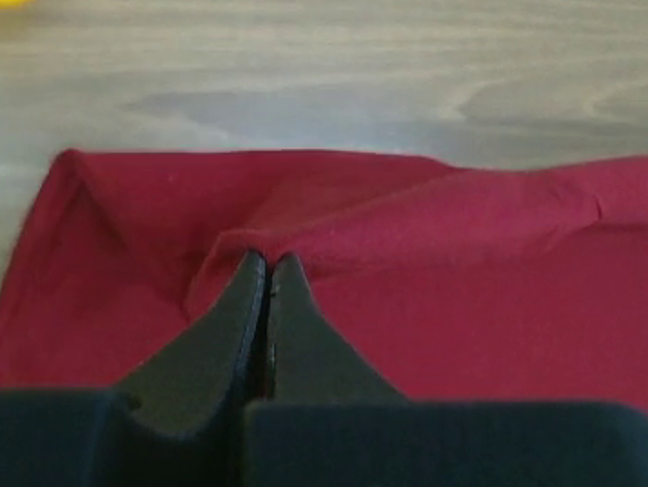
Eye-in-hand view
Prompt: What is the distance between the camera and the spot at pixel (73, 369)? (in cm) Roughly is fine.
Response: About 30 cm.

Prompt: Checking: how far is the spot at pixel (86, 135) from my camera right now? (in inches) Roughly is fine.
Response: About 12 in.

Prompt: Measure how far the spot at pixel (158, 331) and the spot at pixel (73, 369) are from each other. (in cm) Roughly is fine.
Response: About 4 cm.

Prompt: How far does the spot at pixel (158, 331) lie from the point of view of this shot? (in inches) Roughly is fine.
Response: About 13 in.

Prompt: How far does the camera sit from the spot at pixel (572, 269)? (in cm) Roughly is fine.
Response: About 44 cm.

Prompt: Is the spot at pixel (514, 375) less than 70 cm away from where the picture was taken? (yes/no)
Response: Yes.

